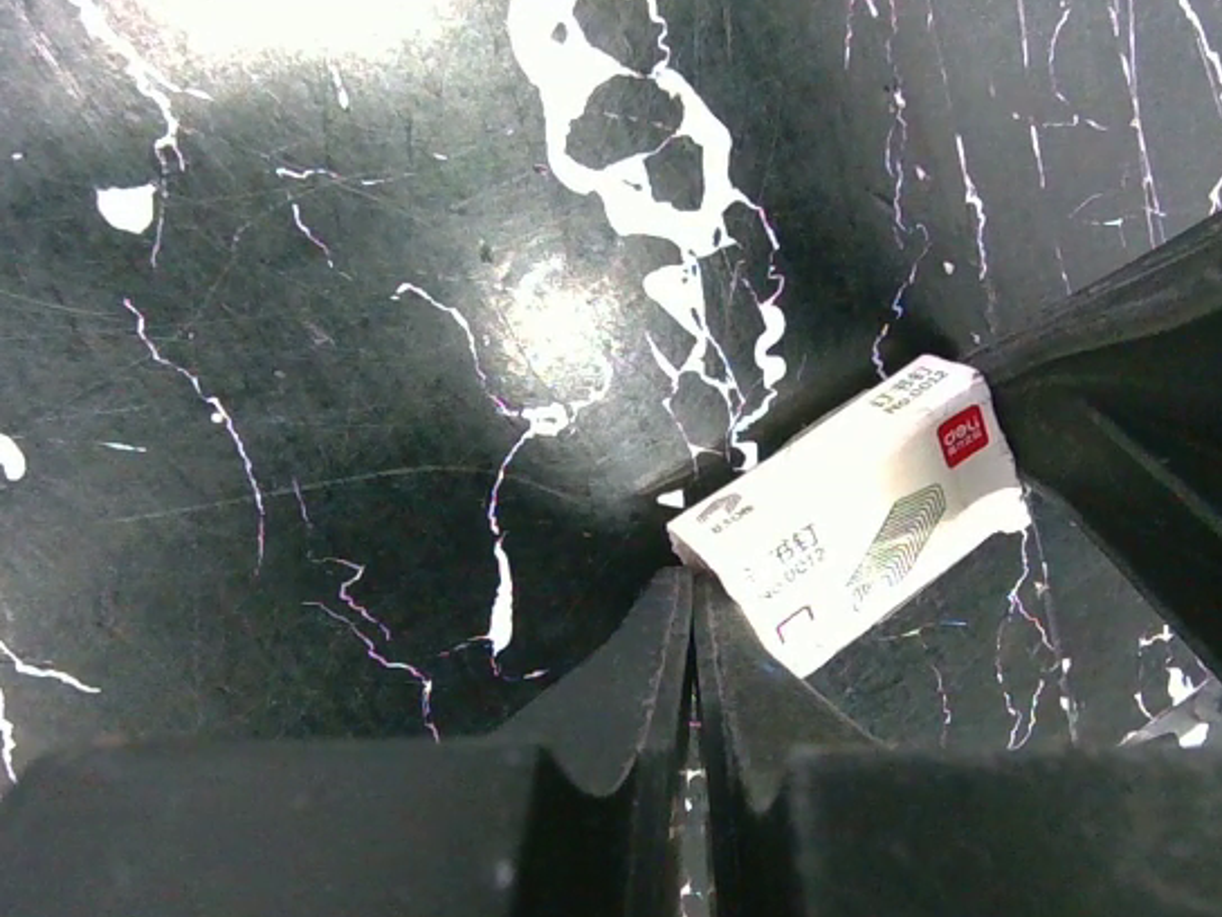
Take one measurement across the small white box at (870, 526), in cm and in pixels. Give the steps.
Actual size ~ 3.2 cm
Endpoints: (806, 431), (915, 593)
Size in the image = sqrt((915 - 806)**2 + (593 - 431)**2) = 195 px
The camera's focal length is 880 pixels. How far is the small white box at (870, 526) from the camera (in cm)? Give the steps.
Distance = focal length * actual size / size in the image = 880 * 3.2 / 195 = 14.4 cm
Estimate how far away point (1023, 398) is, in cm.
13.5
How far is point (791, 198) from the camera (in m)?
0.14
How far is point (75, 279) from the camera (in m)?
0.10
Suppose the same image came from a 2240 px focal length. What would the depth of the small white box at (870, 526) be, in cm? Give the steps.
Distance = focal length * actual size / size in the image = 2240 * 3.2 / 195 = 36.8 cm
